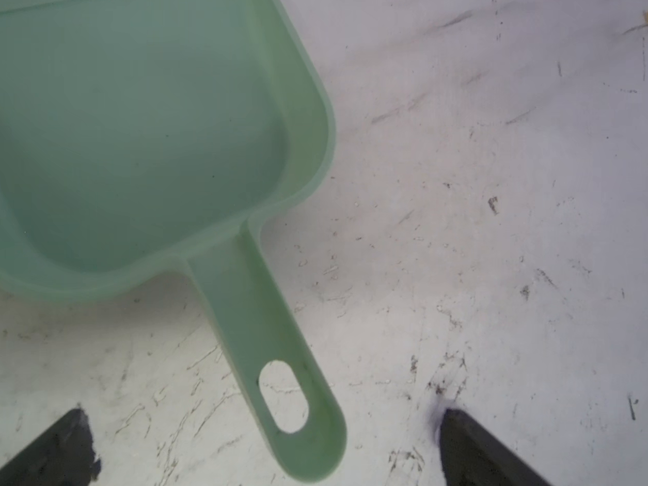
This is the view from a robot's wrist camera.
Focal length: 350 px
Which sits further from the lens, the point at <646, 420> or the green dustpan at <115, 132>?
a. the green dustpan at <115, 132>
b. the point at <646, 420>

b

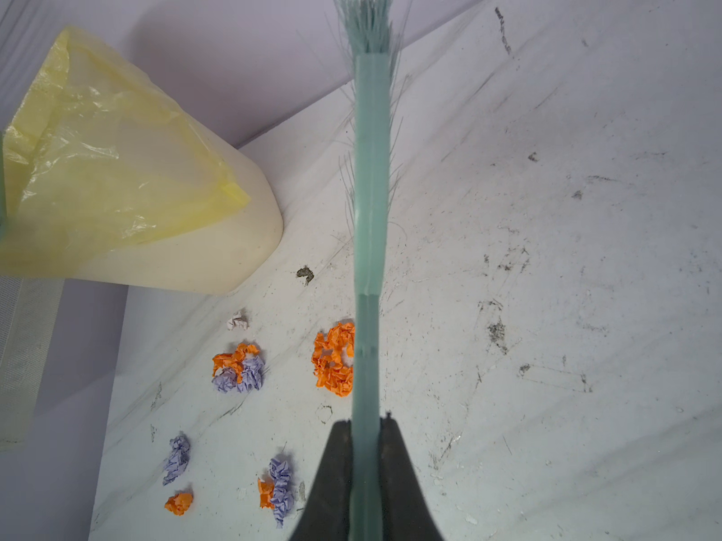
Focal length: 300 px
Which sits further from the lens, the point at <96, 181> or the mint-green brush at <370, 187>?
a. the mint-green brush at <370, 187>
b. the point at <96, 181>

b

